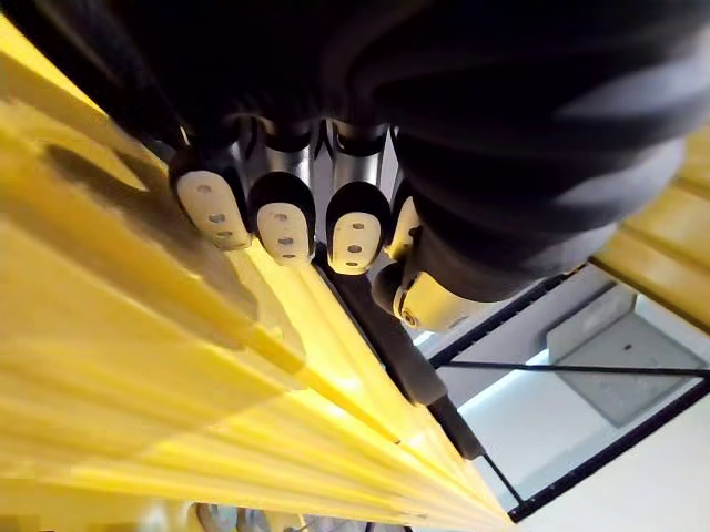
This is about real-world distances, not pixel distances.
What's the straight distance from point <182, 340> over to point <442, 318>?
71 mm.
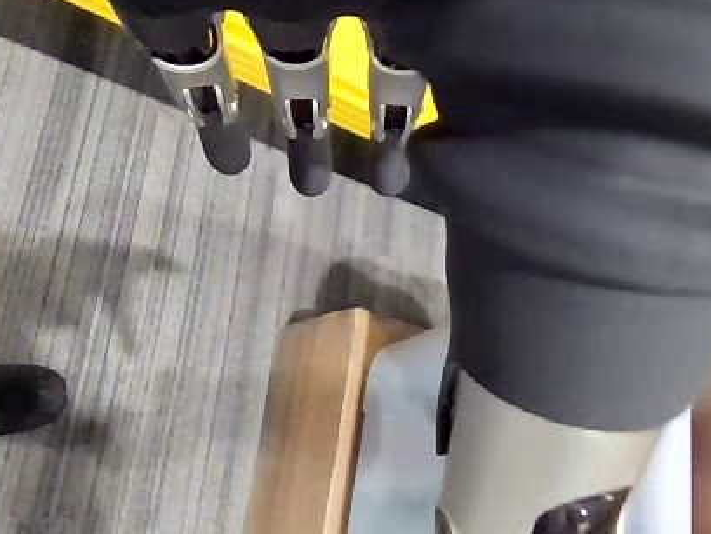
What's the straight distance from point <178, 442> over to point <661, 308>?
629 mm.
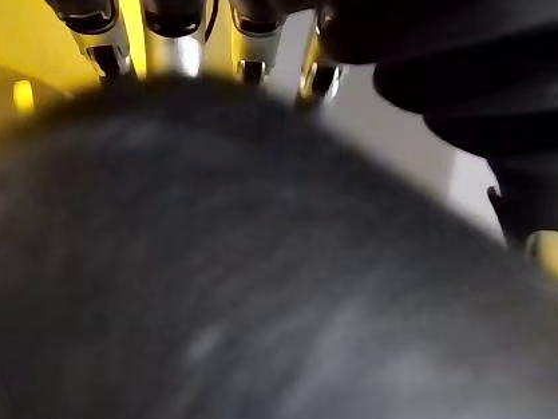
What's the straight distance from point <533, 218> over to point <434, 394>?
61 mm.
